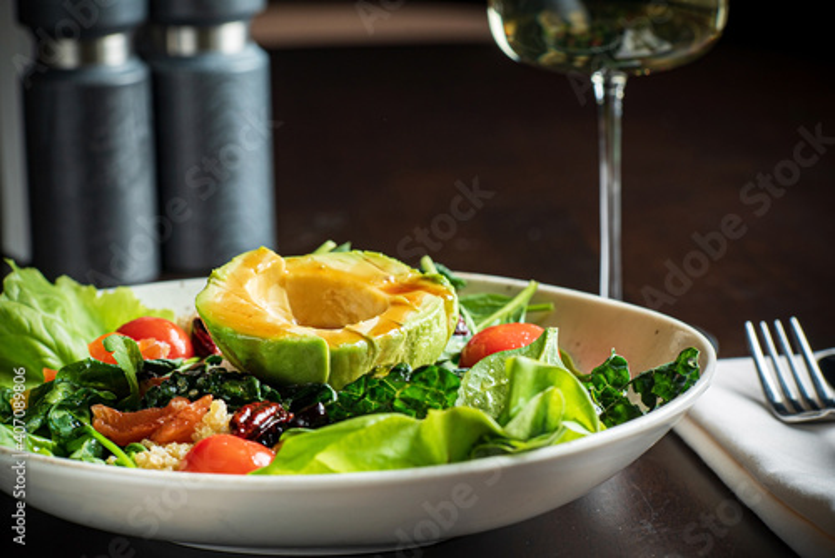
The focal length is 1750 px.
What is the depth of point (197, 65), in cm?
91.4
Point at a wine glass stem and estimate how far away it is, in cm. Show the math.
Position in the image: (610, 177)
Endpoints: (608, 71), (610, 298)
Span in pixels = sqrt((610 - 608)**2 + (298 - 71)**2) = 227 px
True span ~ 10.5 cm
Distance from the camera = focal length * true span / span in pixels = 1750 * 10.5 / 227 = 80.9 cm
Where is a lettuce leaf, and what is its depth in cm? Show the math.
Position in the image: (448, 430)
Endpoints: (254, 473), (592, 403)
Span in pixels = sqrt((592 - 254)**2 + (473 - 403)**2) = 345 px
True span ~ 9.7 cm
Distance from the camera = focal length * true span / span in pixels = 1750 * 9.7 / 345 = 49.2 cm
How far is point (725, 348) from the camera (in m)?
0.76
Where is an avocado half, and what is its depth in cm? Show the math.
Position in the image: (326, 314)
Endpoints: (199, 311), (456, 318)
Span in pixels = sqrt((456 - 199)**2 + (318 - 311)**2) = 257 px
True span ~ 8.6 cm
Distance from the camera = focal length * true span / span in pixels = 1750 * 8.6 / 257 = 58.6 cm
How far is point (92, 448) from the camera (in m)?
0.54
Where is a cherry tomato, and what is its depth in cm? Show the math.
Position in the image: (226, 455)
Endpoints: (182, 460), (274, 453)
Span in pixels = sqrt((274 - 182)**2 + (460 - 453)**2) = 92 px
True span ~ 2.7 cm
Distance from the camera = focal length * true span / span in pixels = 1750 * 2.7 / 92 = 51.4 cm
